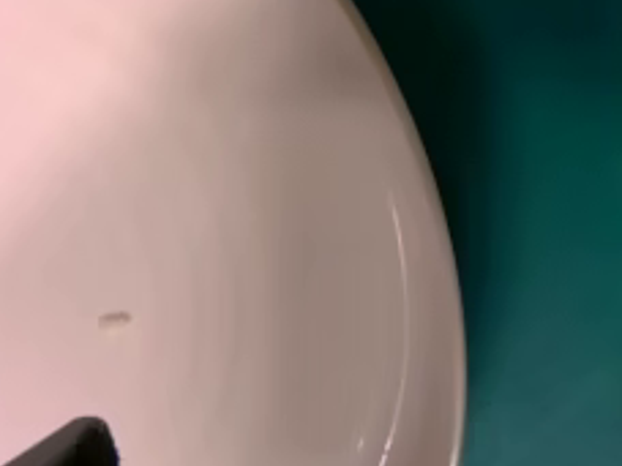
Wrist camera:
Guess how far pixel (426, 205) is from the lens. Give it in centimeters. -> Approximately 13.4 centimetres
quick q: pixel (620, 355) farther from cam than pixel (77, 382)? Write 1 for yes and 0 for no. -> 0
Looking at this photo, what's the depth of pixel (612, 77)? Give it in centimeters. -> Approximately 12.4 centimetres
